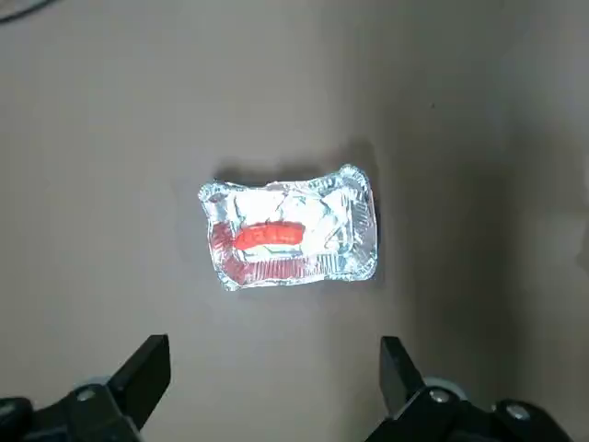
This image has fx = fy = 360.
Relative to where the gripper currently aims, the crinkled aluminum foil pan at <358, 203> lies 0.087 meters right and 0.039 meters up.
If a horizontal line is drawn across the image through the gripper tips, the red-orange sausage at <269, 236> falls above it.
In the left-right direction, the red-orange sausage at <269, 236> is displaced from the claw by 0.036 meters left.
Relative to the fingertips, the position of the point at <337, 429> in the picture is lower.
